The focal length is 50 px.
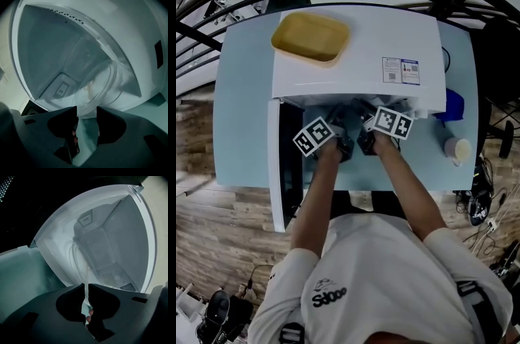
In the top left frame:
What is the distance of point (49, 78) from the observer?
0.241 m

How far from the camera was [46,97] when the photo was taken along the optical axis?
0.680 feet

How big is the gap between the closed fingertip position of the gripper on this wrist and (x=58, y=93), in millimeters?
226

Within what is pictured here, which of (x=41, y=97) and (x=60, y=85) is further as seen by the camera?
(x=60, y=85)

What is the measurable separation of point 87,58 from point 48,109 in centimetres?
31.8

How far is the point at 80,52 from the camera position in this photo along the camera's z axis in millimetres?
236

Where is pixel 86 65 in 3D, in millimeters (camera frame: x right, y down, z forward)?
(14, -113, 284)

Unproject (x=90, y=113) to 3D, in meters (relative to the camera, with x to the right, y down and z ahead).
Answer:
(0.019, 0.096, 0.145)

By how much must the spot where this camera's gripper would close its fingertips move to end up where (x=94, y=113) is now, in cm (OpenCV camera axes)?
(3.1, 3.9, 2.7)

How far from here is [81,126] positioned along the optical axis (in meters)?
0.176

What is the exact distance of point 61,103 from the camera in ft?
0.820

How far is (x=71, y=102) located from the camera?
0.273 metres

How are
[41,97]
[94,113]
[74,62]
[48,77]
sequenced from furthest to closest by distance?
1. [74,62]
2. [48,77]
3. [41,97]
4. [94,113]

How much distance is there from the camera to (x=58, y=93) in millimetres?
277

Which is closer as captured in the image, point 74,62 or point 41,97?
point 41,97

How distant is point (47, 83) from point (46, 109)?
0.432 ft

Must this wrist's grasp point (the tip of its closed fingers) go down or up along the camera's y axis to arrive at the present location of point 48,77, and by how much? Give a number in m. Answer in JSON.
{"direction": "up", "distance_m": 0.083}

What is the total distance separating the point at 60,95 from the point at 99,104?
0.778 feet

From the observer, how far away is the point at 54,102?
0.745ft

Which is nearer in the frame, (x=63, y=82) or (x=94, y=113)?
(x=94, y=113)

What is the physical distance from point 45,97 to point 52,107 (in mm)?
60

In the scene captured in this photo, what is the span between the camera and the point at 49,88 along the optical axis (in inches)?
9.50

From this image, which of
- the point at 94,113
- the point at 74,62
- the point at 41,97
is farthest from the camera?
the point at 74,62

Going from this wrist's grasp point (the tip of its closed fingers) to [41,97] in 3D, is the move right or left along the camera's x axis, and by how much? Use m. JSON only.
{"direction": "left", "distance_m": 0.195}

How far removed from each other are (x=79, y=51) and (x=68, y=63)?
0.110 m

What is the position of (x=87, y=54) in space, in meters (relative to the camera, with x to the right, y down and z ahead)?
(0.019, -0.158, 0.236)

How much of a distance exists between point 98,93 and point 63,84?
0.850ft
